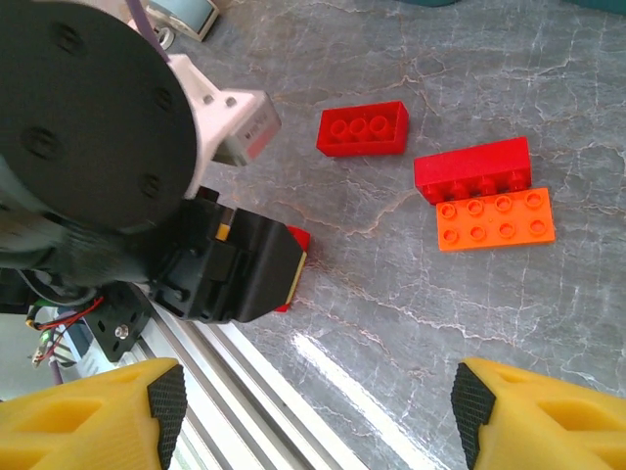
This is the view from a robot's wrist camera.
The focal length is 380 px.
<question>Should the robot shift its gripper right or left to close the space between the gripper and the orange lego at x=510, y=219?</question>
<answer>right</answer>
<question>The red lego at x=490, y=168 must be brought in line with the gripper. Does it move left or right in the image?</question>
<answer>left</answer>
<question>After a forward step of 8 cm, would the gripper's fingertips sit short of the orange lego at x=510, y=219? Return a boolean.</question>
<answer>true</answer>
